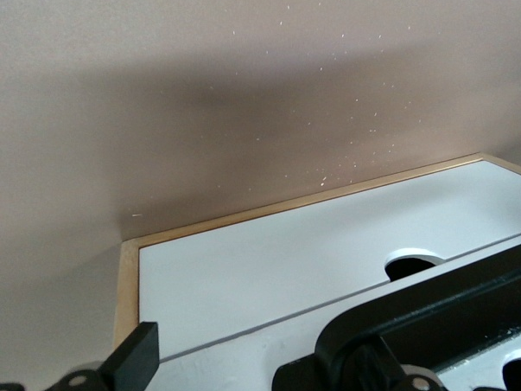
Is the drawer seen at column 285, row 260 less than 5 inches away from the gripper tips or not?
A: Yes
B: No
A
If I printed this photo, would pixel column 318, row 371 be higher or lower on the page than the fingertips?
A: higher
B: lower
B
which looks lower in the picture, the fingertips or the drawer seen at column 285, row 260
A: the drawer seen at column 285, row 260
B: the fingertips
B
